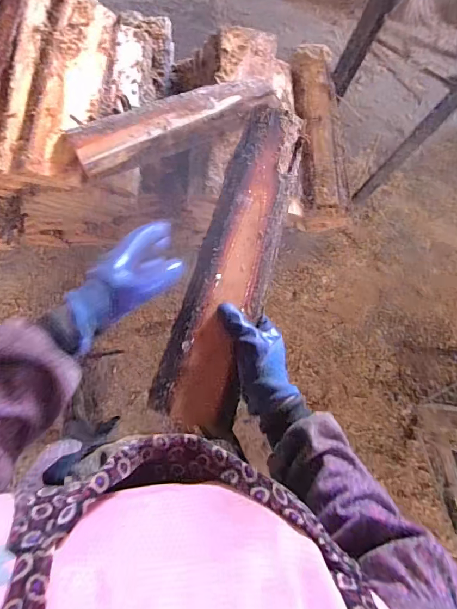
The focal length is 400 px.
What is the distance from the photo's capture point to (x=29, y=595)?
0.22 metres

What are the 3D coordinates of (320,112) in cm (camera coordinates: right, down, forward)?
(27.2, -57.4, 112.4)

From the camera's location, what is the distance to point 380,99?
64.06 inches

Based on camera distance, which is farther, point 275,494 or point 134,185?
point 134,185

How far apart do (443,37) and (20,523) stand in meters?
2.29

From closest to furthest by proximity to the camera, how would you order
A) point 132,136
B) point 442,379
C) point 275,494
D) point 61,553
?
point 61,553 → point 275,494 → point 132,136 → point 442,379

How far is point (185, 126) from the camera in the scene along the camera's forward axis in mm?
811

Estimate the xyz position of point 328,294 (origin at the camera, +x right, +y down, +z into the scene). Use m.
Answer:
(0.362, -0.053, 1.505)

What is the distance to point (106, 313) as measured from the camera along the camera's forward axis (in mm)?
423

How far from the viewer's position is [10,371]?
0.37 meters

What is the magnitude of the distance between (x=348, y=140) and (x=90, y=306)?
4.969ft

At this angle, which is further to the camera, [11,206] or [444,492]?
[444,492]

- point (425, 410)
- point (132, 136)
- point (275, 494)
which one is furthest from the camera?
point (425, 410)

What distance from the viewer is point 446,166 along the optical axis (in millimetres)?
1638

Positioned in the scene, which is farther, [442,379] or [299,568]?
[442,379]

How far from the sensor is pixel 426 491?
59.04 inches

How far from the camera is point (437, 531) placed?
149.8 centimetres

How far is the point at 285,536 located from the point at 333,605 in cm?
4.2

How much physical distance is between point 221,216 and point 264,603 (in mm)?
421

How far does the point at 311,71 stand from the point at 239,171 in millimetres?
811

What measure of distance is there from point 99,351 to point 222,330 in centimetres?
92.1

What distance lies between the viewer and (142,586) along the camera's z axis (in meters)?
0.25

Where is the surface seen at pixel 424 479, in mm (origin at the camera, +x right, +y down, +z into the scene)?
(650, 566, 1504)
